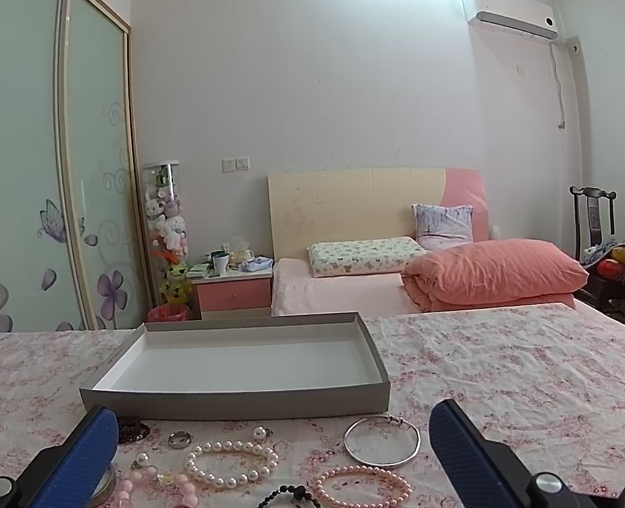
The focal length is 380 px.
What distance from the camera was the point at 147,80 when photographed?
2.223 metres

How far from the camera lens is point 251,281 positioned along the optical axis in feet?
7.001

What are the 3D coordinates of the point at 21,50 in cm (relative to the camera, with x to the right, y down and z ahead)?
(-117.4, -92.4, 105.3)

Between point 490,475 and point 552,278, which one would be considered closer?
point 490,475

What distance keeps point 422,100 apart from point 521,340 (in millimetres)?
2303

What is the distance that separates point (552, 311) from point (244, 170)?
211.0 centimetres

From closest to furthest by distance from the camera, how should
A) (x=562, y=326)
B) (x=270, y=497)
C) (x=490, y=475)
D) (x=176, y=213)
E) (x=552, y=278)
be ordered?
(x=490, y=475), (x=270, y=497), (x=562, y=326), (x=552, y=278), (x=176, y=213)

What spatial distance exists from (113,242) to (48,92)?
953 mm

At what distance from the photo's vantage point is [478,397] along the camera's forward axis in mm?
353

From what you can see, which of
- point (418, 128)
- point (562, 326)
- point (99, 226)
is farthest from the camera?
point (418, 128)

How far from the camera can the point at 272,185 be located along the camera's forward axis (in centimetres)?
235.3

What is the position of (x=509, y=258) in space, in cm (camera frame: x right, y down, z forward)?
(75.6, 0.0, 130.6)

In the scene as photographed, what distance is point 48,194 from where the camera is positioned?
53.23 inches

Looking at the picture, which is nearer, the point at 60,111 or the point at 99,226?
the point at 60,111

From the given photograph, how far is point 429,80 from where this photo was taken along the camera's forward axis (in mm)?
2370

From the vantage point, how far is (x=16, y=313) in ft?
3.486

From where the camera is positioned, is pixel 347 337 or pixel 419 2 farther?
pixel 419 2

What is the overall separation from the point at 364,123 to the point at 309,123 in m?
0.362

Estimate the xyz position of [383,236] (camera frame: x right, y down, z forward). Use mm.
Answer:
(460, -119, 2424)

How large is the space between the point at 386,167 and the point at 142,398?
2.329 meters

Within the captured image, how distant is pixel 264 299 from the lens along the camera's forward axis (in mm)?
2153

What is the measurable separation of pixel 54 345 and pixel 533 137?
123.47 inches

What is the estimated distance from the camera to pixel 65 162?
4.724ft
